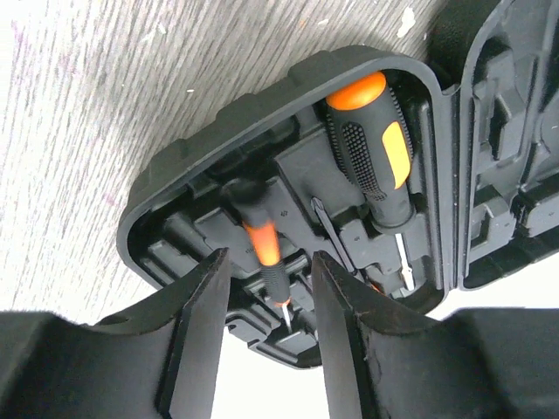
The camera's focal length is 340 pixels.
If a person nudged the tool case at (166,188) into line with the gripper, toward which side of the image would they nudge it?
right
Given that the tool case at (166,188) won't move, must the slim screwdriver at (262,240) go left or right to reach it?
left
